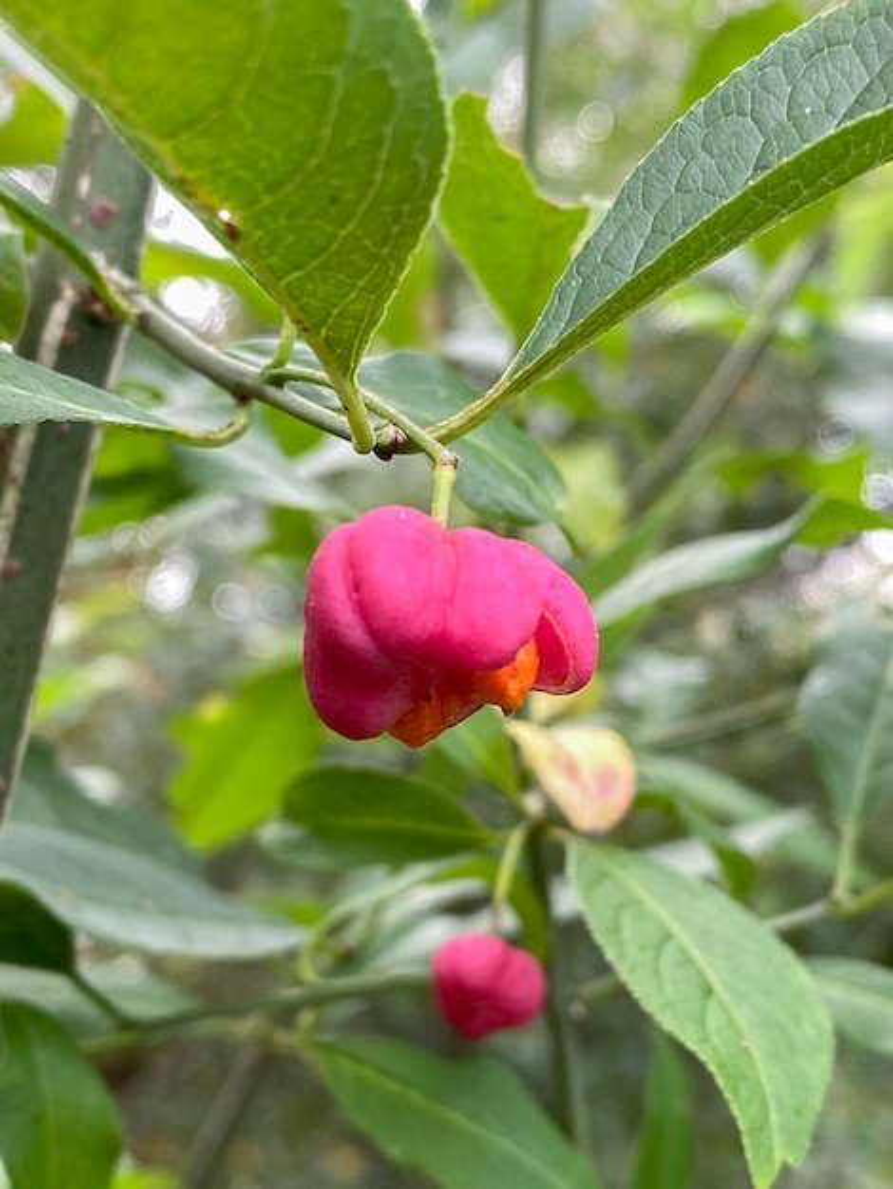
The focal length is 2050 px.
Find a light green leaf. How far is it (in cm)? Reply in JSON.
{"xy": [504, 219], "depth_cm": 13.8}
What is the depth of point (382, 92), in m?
0.093
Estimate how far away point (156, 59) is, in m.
0.091
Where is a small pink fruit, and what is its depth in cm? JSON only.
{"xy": [437, 625], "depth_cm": 10.1}
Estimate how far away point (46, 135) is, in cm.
17.5
